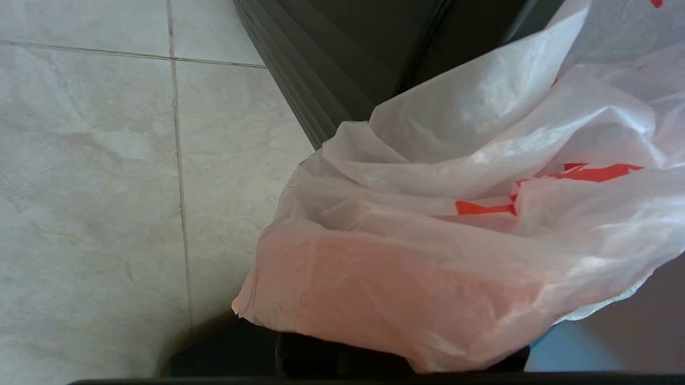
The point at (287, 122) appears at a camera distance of 15.3 in.
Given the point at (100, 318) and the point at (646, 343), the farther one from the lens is the point at (646, 343).
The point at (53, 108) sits 11.8 in from the camera.
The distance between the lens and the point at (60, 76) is 11.3 in.
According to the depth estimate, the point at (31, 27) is 10.3 in from the camera.
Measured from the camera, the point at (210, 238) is 17.7 in away.
